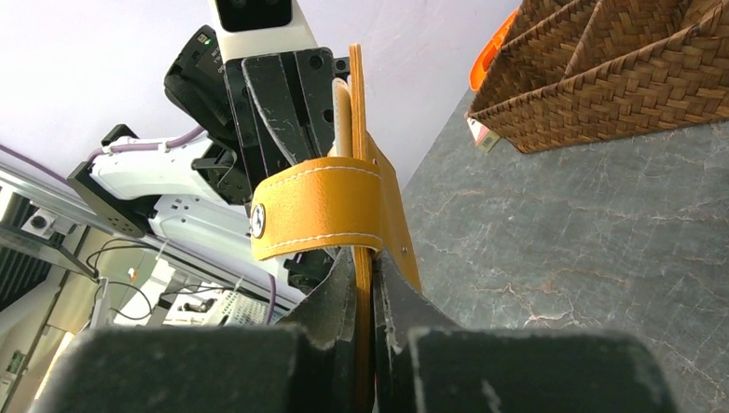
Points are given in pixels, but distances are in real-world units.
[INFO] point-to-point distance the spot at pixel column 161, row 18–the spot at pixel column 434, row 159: 54.8 centimetres
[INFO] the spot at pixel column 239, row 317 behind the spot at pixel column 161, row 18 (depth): 13.0 centimetres
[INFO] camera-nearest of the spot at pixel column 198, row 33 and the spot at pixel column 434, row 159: the spot at pixel column 198, row 33
